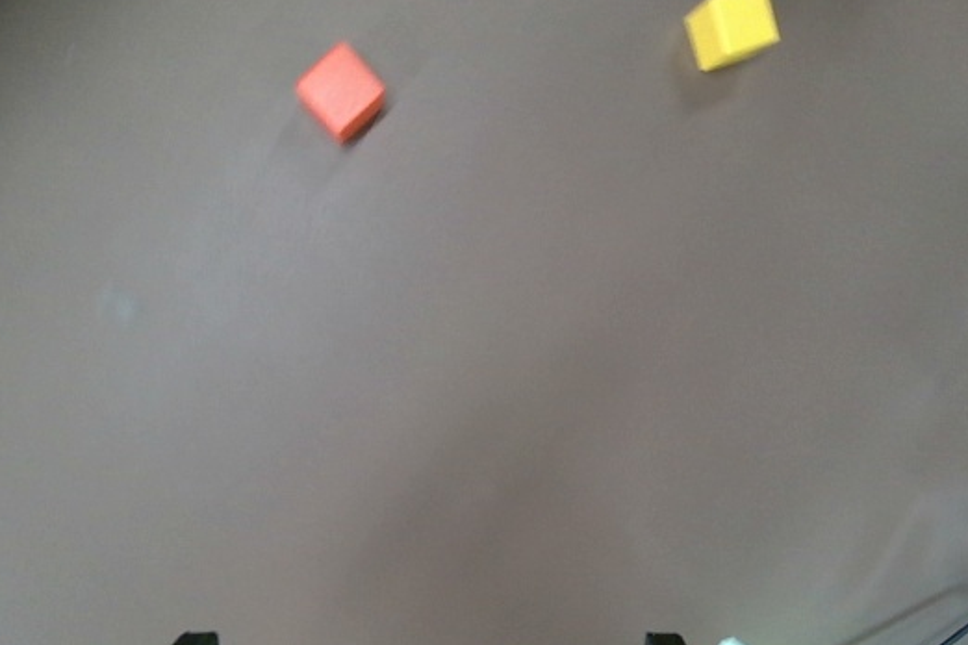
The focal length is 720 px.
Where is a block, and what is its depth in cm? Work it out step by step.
Pixel: (340, 89)
Opposite edges: (315, 63), (369, 121)
Apparent size = √((369 - 315)² + (121 - 63)²) = 79 px
Physical size ≈ 5.7 cm
Distance = focal length × physical size / apparent size = 720 × 5.7 / 79 = 51.9 cm
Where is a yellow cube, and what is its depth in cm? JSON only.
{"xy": [731, 25], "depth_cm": 59.2}
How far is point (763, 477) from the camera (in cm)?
70.6
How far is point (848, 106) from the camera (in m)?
0.672
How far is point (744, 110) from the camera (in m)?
0.655
